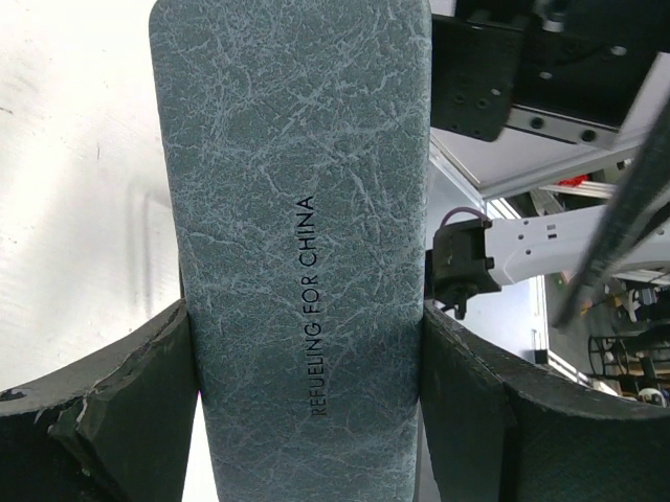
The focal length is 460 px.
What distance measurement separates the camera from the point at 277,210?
11.0 cm

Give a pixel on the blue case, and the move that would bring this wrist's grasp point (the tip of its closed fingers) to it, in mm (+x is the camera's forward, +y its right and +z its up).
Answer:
[294,209], offset (-39, -2, 30)

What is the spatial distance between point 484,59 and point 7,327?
12.65 inches

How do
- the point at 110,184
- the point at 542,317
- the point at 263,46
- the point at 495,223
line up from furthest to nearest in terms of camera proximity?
the point at 542,317, the point at 495,223, the point at 110,184, the point at 263,46

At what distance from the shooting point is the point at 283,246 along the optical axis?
4.46 inches

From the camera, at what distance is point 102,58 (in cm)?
38.9

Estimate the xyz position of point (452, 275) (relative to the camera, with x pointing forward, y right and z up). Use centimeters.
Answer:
(50.6, 12.9, -2.7)

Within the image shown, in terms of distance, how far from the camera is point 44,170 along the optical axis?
0.329 m

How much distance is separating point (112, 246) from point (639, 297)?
3.375 meters

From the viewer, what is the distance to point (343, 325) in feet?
0.394

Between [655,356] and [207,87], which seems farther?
[655,356]

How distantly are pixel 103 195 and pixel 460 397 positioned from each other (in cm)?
34.5

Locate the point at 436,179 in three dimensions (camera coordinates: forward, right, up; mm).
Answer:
(767, 168, 119)

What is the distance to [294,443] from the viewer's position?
133 millimetres

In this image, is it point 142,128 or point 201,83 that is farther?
point 142,128

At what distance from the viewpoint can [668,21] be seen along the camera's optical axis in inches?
5.69

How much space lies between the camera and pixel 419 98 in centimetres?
10.6

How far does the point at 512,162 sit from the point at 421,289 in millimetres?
770
